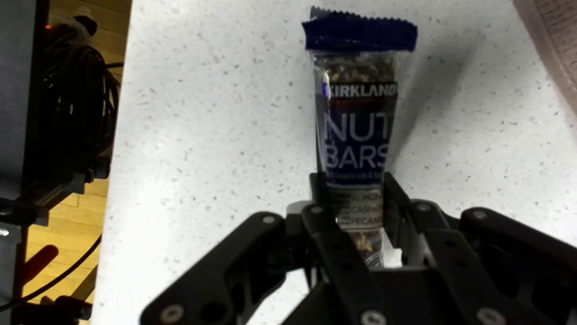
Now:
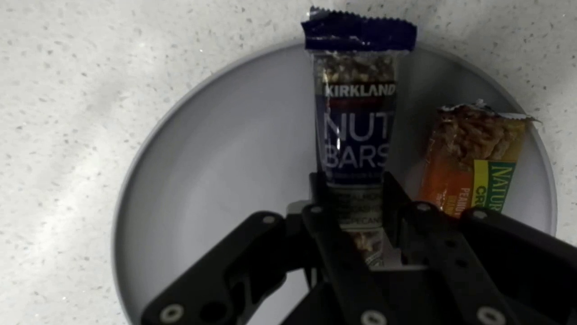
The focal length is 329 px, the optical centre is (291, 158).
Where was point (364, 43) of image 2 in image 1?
moved
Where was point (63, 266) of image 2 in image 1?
out of view
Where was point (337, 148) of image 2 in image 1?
moved
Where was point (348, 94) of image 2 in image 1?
moved
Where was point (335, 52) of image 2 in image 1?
moved
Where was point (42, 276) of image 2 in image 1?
out of view
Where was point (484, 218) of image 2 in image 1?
on the gripper
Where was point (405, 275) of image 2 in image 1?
on the gripper
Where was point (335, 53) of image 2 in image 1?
moved
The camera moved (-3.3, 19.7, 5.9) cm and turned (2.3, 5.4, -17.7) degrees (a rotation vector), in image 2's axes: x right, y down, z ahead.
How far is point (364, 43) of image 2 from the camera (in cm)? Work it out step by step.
Match in image 1: it moved, so can't triangulate
Depth by eye: about 12.8 cm
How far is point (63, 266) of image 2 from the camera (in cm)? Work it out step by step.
Match in image 1: out of view, so can't triangulate
Depth by eye: about 20.3 cm
